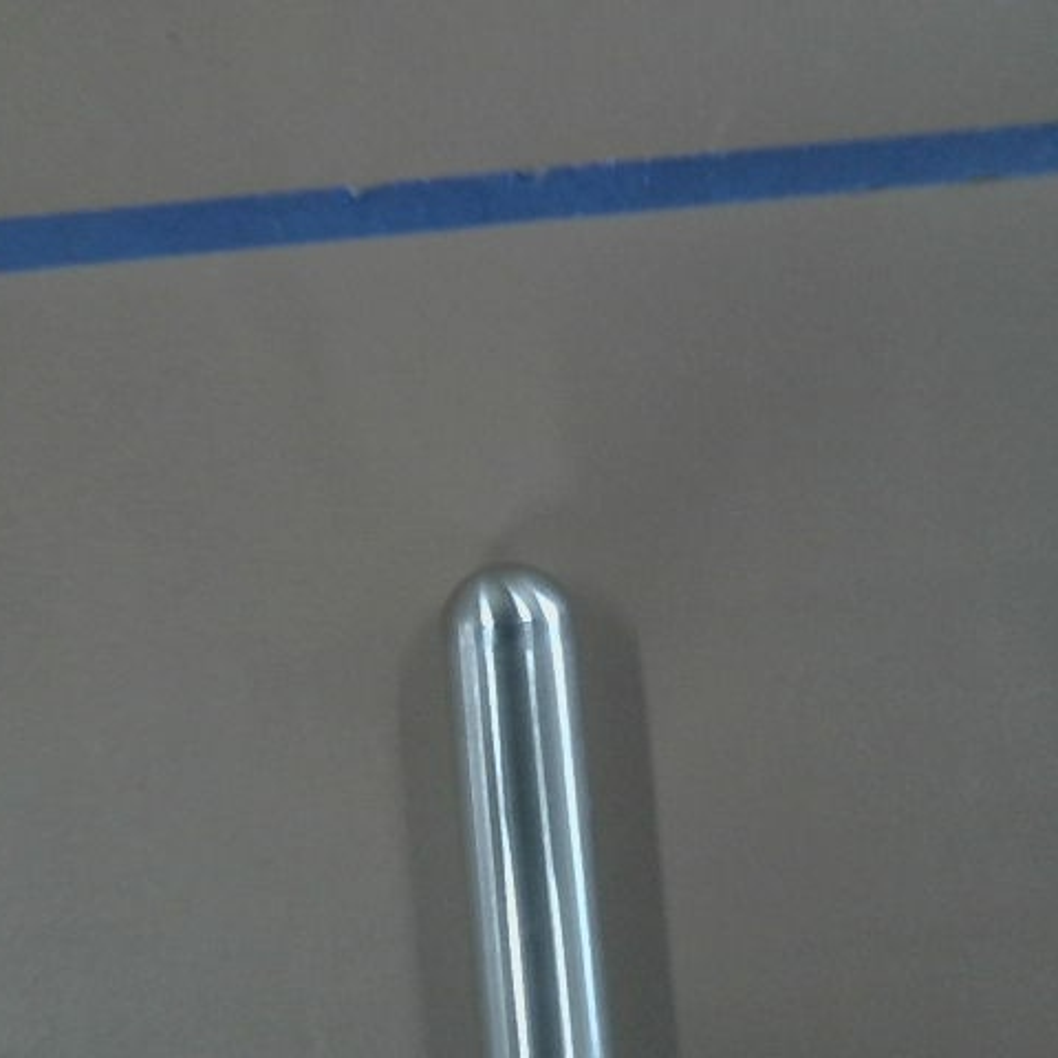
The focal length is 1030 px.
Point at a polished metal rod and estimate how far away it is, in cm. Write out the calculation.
Position in the image: (508, 618)
Opposite edges: (468, 819), (586, 808)
Span in pixels = sqrt((586 - 468)^2 + (819 - 808)^2) = 119 px
True span ≈ 2.3 cm
Depth = focal length * true span / span in pixels = 1030 * 2.3 / 119 = 19.9 cm
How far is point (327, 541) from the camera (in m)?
0.195
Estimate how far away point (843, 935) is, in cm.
21.1
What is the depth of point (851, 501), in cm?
20.2
